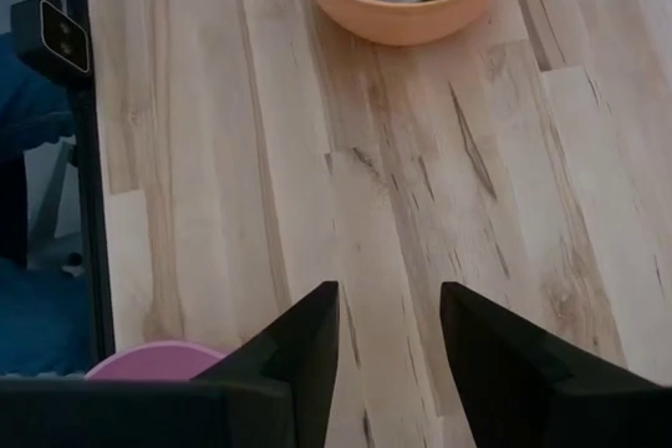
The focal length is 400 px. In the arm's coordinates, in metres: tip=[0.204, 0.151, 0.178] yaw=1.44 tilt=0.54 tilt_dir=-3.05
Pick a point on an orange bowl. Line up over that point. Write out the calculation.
Orange bowl: pixel (395, 24)
Where the gripper would land: (400, 294)
Gap right in the image ≈ 0.000 m
Gap up in the image ≈ 0.171 m
Image right, in the arm's axes = (cos(yaw), sin(yaw)) = (cos(1.44), sin(1.44)) = (0.130, 0.991)
Image up, in the arm's axes = (-sin(yaw), cos(yaw)) = (-0.991, 0.130)
Move = gap right * image right + gap up * image up = 0.000 * (0.130, 0.991) + 0.171 * (-0.991, 0.130) = (-0.169, 0.022) m
Goal = tip + move = (0.204, 0.151) + (-0.169, 0.022) = (0.035, 0.173) m
Distance to move = sqrt((-0.169)^2 + 0.022^2) = 0.170 m
Lined up before the move (within 0.02 m)? 0.170 >= 0.02, so no
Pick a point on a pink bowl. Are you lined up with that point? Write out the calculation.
Pink bowl: pixel (171, 360)
Where the gripper would land: (400, 294)
Gap right in the image ≈ -0.134 m
Gap up in the image ≈ -0.040 m
Image right, in the arm's axes = (cos(yaw), sin(yaw)) = (cos(1.44), sin(1.44)) = (0.130, 0.991)
Image up, in the arm's axes = (-sin(yaw), cos(yaw)) = (-0.991, 0.130)
Move = gap right * image right + gap up * image up = -0.134 * (0.130, 0.991) + (-0.040) * (-0.991, 0.130) = (0.022, -0.138) m
Goal = tip + move = (0.204, 0.151) + (0.022, -0.138) = (0.226, 0.013) m
Distance to move = sqrt(0.022^2 + (-0.138)^2) = 0.140 m
Lined up (within 0.02 m)? 0.140 >= 0.02, so no
